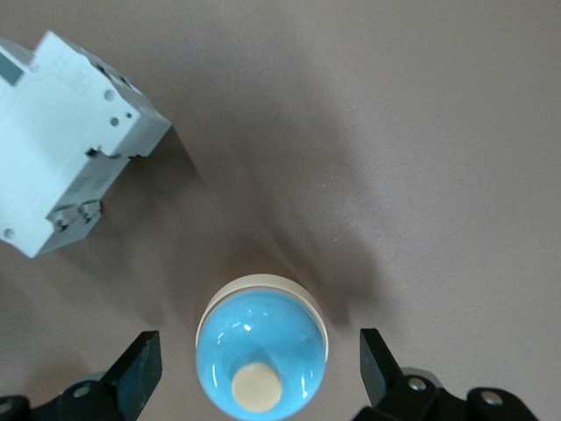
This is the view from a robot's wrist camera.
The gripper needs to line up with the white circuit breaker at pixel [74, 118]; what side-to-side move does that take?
Left by 0.07 m.
